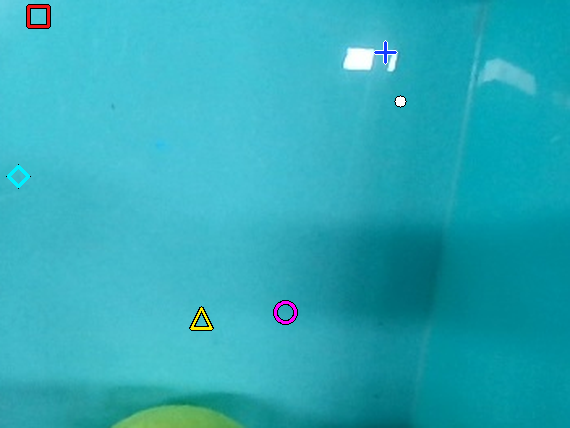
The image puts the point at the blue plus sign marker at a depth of 200 mm.
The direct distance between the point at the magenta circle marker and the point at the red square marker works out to 117 mm.
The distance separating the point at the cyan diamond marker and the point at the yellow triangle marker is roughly 72 mm.
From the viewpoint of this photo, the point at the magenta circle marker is 205 mm away.
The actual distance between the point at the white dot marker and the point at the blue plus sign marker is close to 16 mm.
